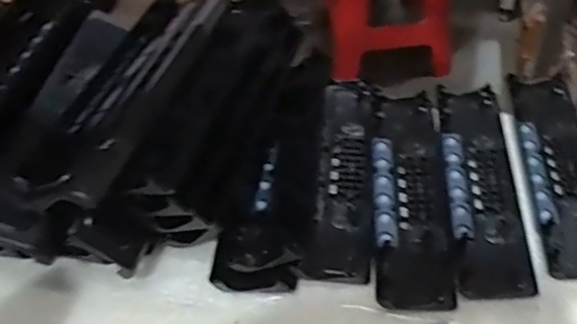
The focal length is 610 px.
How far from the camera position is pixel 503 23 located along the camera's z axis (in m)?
2.01

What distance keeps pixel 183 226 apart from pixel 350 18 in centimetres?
138.2

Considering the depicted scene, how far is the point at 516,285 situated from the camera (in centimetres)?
47.5

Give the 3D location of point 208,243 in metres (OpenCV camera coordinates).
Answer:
(-0.066, 0.071, 0.541)

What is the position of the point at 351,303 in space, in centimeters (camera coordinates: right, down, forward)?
(5.0, 11.3, 48.3)

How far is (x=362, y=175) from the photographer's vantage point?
0.57m

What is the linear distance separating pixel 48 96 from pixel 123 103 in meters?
0.08

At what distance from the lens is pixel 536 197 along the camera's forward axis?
1.746ft

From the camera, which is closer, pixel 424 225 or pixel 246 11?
pixel 424 225

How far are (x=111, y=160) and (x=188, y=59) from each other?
118 millimetres

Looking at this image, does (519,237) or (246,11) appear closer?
(519,237)

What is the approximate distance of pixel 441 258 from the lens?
1.620 ft

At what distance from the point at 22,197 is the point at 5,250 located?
50mm

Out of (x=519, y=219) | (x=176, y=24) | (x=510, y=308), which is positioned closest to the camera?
(x=510, y=308)

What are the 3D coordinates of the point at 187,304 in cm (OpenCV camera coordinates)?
(-8.0, 11.6, 50.8)

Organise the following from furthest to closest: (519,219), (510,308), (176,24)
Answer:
1. (176,24)
2. (519,219)
3. (510,308)

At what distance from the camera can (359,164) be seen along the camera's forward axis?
0.58m

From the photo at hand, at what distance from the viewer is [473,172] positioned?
0.56 metres

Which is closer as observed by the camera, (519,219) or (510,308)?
(510,308)

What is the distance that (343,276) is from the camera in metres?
0.49

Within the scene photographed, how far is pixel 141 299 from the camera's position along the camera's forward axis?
0.52m

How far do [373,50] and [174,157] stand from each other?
4.515ft

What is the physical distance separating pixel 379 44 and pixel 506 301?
1.39 m
